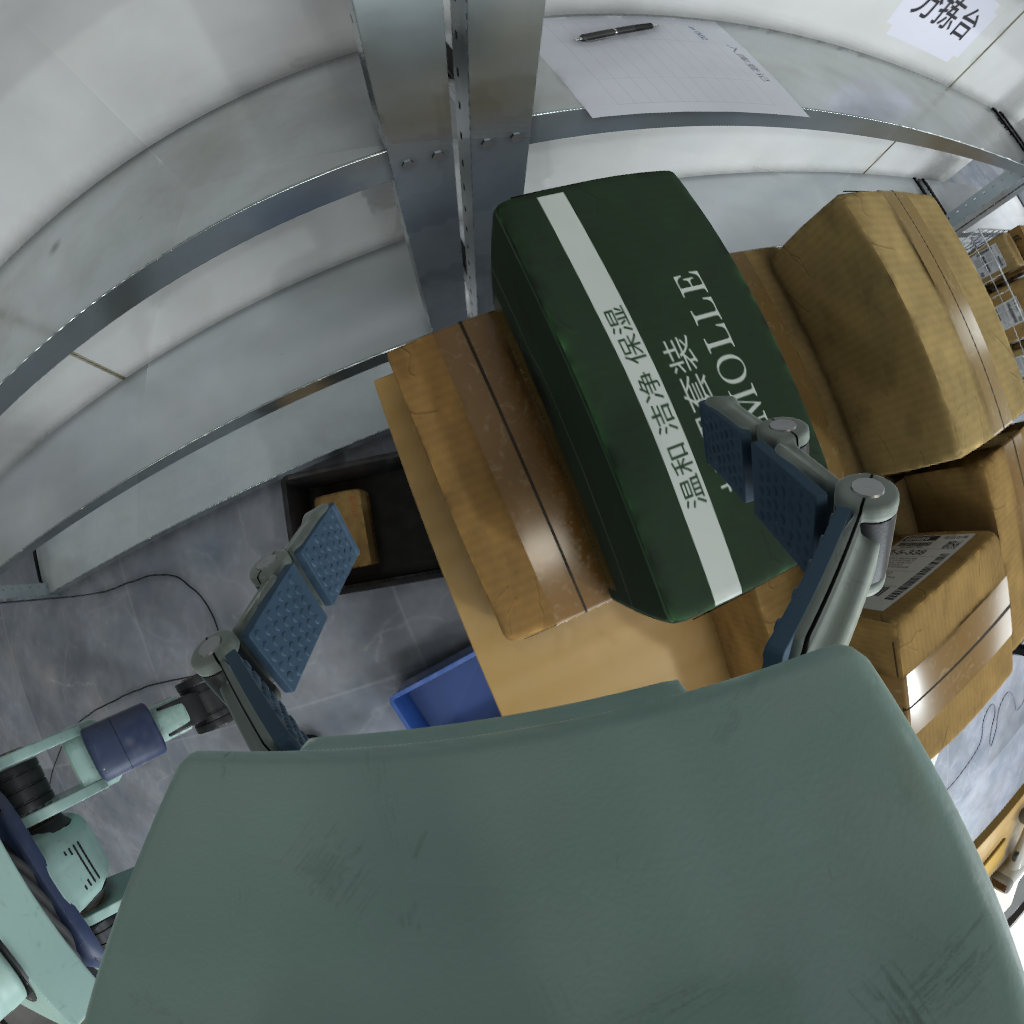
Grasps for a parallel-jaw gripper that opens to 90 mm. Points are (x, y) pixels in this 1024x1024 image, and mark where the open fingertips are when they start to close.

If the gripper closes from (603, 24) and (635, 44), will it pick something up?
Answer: Yes

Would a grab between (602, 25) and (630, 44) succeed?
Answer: Yes

